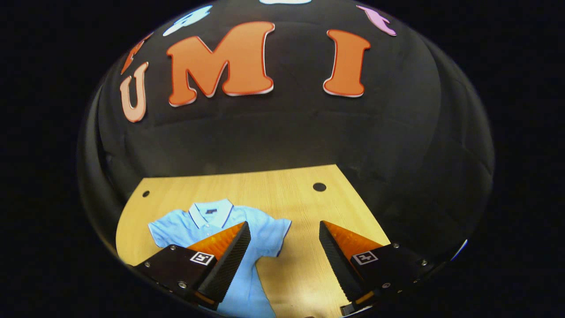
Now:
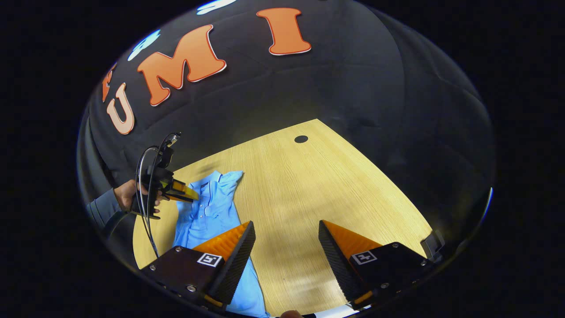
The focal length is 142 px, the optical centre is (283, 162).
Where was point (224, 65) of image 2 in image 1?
[270, 86]
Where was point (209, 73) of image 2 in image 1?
[249, 91]
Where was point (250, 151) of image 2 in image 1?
[263, 184]
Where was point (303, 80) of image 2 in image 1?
[340, 127]
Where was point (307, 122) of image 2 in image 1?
[326, 166]
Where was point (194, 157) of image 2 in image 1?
[200, 170]
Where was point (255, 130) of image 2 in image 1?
[274, 162]
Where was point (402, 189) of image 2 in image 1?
[389, 237]
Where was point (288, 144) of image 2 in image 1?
[304, 188]
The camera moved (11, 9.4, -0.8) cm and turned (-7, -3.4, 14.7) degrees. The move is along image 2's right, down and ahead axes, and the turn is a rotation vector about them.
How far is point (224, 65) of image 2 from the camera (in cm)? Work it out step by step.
Same point in image 1: (270, 86)
Lens distortion: too large to triangulate
Estimated depth ≈ 33.2 cm
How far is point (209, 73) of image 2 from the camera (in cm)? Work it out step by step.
Same point in image 1: (249, 91)
Lens distortion: too large to triangulate
Estimated depth ≈ 33.8 cm
